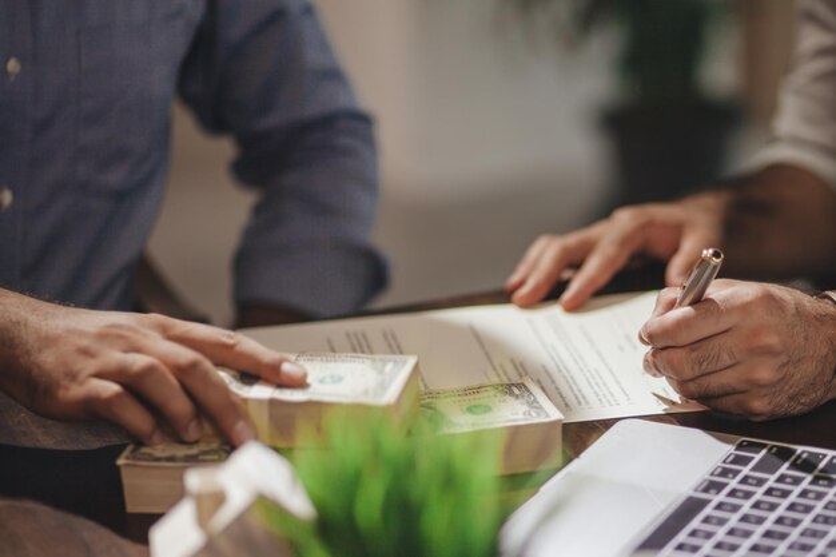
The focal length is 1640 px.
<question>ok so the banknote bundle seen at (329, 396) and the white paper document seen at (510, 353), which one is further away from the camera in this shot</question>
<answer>In terms of distance to the camera, between the banknote bundle seen at (329, 396) and the white paper document seen at (510, 353) the larger belongs to the white paper document.</answer>
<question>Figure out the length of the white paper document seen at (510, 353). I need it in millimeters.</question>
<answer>Measured end to end, the white paper document seen at (510, 353) is approximately 342 mm.</answer>
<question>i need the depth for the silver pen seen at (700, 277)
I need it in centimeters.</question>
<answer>The distance from the camera to the silver pen seen at (700, 277) is 108.9 cm.</answer>
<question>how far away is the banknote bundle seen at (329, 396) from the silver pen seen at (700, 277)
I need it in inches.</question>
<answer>The distance of the silver pen seen at (700, 277) from the banknote bundle seen at (329, 396) is about 10.4 in.</answer>
